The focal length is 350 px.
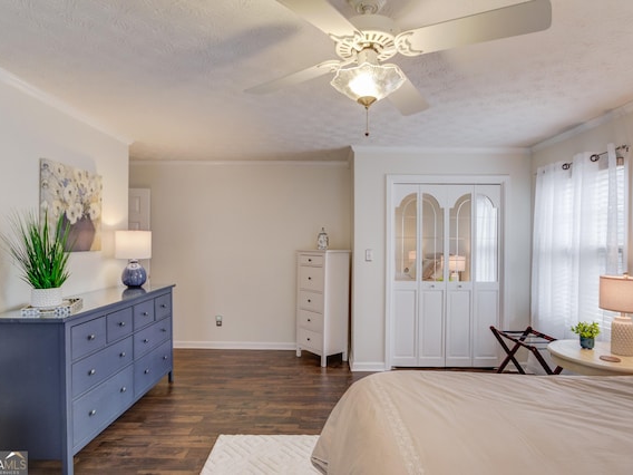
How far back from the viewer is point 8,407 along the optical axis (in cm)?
201

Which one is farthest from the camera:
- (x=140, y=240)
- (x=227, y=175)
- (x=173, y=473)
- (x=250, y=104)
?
(x=227, y=175)

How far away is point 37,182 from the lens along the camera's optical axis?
95.0 inches

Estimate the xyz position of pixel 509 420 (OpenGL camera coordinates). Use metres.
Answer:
(0.73, -0.69, -1.33)

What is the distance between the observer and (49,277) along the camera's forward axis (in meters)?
2.12

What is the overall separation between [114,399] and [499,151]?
4.21 m

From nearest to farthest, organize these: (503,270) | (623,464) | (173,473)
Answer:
(623,464), (173,473), (503,270)

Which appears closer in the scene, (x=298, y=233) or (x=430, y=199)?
(x=430, y=199)

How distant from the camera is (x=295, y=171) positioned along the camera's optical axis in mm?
4584

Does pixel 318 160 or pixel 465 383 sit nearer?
pixel 465 383

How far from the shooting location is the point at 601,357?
2.31 m

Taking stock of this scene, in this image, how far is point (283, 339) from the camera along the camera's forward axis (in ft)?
15.0

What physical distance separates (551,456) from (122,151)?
3.93 m

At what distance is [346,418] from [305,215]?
3202mm

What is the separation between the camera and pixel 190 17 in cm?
157

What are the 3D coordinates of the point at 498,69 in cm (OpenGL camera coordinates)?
(106, 98, -205)

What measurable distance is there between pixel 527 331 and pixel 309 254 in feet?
7.59

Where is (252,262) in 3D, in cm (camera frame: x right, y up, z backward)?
(-85, -33, -459)

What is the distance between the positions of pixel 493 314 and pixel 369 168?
2097 millimetres

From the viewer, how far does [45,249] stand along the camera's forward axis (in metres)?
2.16

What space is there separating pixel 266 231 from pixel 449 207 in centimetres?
226

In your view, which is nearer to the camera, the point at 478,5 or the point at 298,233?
the point at 478,5

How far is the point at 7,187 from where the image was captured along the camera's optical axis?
2.17 meters
